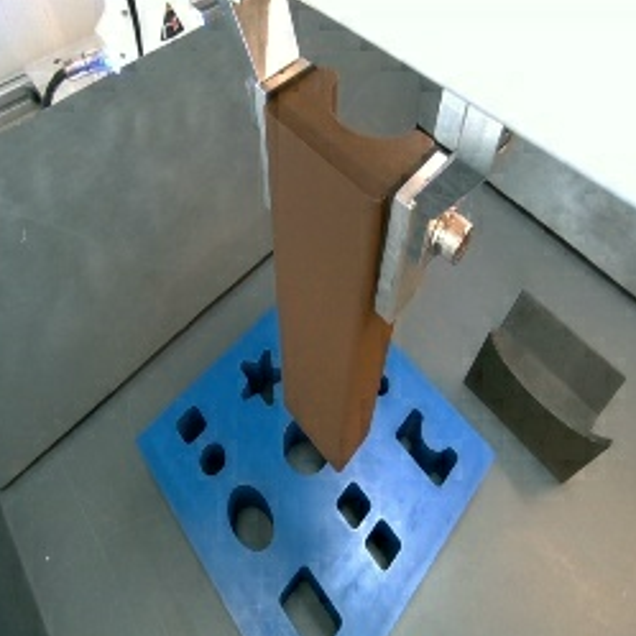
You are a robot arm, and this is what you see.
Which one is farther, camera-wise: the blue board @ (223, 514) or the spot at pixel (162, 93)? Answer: the spot at pixel (162, 93)
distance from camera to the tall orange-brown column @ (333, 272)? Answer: 5.5 in
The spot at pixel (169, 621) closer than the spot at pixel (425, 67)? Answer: nope
